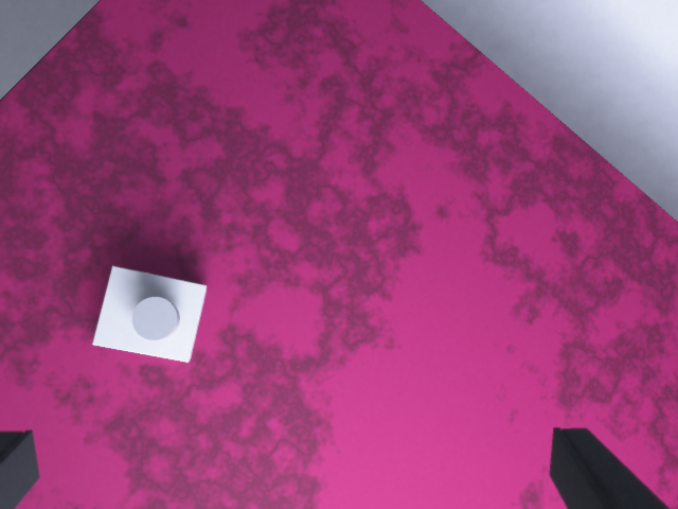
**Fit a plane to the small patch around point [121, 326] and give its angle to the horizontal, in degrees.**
Approx. 0°

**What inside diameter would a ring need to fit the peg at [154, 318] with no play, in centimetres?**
Approx. 2.5 cm

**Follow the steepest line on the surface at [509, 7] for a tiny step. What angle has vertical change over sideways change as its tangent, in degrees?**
Approx. 90°

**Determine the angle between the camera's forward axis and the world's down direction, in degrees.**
Approx. 14°

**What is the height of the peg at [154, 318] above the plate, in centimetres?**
Approx. 3.5 cm

